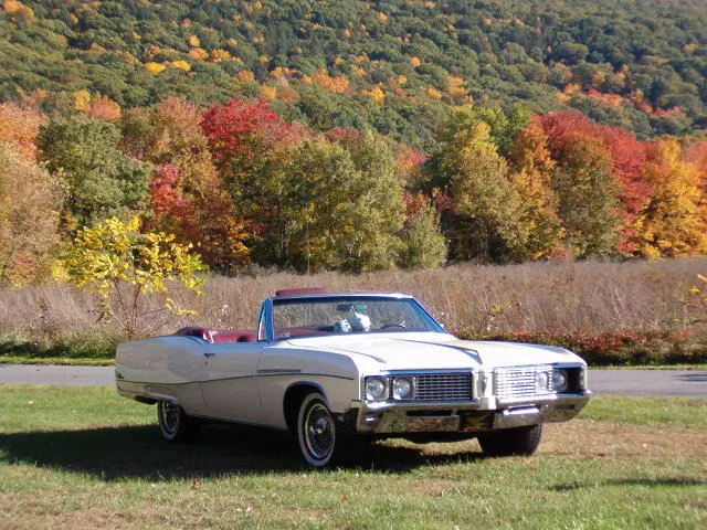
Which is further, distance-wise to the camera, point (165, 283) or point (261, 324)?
point (165, 283)

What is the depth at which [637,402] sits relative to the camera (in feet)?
41.1

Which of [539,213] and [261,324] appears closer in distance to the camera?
[261,324]

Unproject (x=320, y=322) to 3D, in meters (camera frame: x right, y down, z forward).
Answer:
(-0.33, 0.58, 9.81)

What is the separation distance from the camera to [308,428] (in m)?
8.66

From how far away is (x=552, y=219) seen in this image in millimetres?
62344

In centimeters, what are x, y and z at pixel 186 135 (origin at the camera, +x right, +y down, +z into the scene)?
(-1088, -844, 6391)

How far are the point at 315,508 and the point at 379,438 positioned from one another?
1808mm

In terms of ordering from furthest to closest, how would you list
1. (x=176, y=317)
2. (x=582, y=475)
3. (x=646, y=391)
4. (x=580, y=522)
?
(x=176, y=317) > (x=646, y=391) > (x=582, y=475) > (x=580, y=522)

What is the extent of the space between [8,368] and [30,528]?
55.8 ft

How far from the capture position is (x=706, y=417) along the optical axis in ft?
35.6

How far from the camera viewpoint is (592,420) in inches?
436

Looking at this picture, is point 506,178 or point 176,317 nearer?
point 176,317

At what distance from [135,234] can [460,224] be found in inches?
1636

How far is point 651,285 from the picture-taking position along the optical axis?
24344 millimetres

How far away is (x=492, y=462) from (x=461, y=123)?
5932 centimetres

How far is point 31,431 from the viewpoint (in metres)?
11.4

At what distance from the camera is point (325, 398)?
8.28 meters

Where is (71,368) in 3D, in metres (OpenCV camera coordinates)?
(-6.44, 2.36, 22.42)

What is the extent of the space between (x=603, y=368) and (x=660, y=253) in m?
50.3

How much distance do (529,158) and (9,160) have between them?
37064 mm

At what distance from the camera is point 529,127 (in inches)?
2761

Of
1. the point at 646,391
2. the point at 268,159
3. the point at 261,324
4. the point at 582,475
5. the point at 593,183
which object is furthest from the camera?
the point at 593,183
